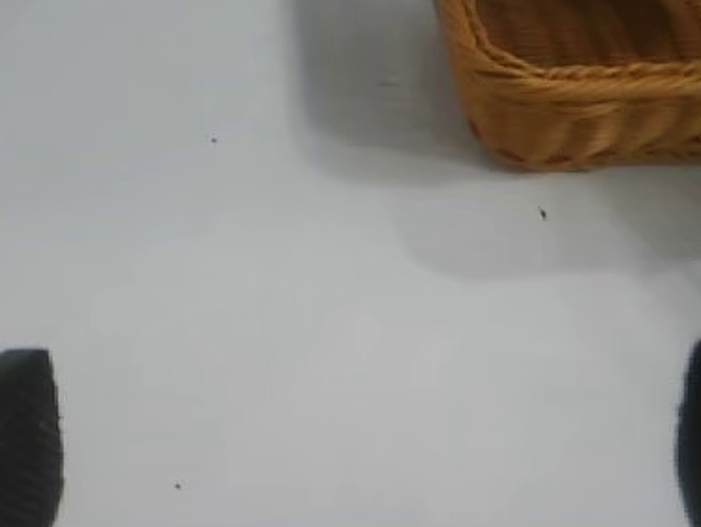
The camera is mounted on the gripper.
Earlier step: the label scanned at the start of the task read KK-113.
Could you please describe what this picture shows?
A brown wicker basket is partly visible at the top right of a white surface with a few dark specks, and dark gripper fingers show at the left and right edges.
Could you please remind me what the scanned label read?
KK-113
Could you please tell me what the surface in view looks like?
A plain white, smooth surface
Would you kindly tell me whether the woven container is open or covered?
The woven container is open at the top.
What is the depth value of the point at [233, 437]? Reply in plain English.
38.3 cm from the camera.
